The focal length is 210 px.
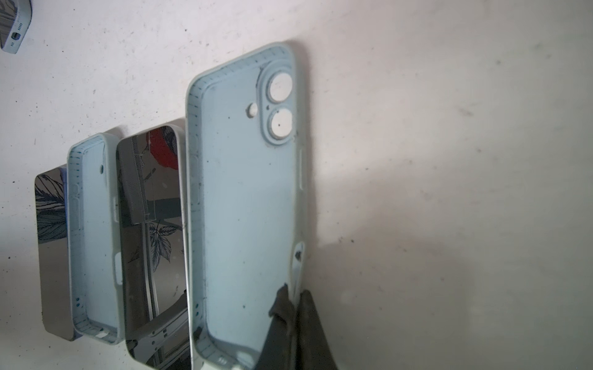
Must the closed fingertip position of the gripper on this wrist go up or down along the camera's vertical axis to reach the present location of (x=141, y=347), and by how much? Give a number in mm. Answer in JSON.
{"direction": "down", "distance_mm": 56}

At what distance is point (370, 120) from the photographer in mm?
89

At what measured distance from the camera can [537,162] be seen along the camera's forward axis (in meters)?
0.068

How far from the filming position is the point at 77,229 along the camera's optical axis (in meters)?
0.183

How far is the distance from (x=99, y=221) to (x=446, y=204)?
23.7 centimetres

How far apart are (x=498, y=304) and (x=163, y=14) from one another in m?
0.233

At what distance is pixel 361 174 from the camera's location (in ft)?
0.296

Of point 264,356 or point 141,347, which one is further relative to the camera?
point 141,347

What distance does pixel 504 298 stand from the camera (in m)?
0.071

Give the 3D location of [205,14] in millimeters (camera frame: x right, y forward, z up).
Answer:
(-56, 129, 97)

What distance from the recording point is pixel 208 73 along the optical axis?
120 mm

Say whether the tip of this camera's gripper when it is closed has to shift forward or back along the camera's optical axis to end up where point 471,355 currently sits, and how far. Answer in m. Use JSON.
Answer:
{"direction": "back", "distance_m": 0.020}

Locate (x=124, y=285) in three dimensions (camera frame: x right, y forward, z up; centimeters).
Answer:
(-12.6, 15.3, -7.2)

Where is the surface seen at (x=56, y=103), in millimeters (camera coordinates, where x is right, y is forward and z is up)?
(-251, 218, 77)

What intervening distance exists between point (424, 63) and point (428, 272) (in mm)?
76

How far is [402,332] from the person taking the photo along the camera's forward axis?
0.083 meters

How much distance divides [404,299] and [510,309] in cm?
3.2

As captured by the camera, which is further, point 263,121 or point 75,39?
point 75,39

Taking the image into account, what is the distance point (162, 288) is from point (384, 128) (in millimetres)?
163

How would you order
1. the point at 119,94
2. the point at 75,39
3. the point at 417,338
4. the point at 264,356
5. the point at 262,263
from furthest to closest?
the point at 75,39
the point at 119,94
the point at 262,263
the point at 417,338
the point at 264,356

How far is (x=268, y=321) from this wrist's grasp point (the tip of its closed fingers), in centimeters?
2.5

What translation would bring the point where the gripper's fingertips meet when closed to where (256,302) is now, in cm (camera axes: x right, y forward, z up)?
(-2.0, 1.5, -0.9)

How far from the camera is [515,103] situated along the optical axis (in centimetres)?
7.0

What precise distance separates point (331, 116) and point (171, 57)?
0.403 ft

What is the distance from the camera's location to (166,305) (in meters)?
0.138

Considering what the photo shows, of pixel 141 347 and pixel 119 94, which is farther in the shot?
pixel 119 94

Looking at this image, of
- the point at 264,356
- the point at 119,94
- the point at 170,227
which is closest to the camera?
the point at 264,356
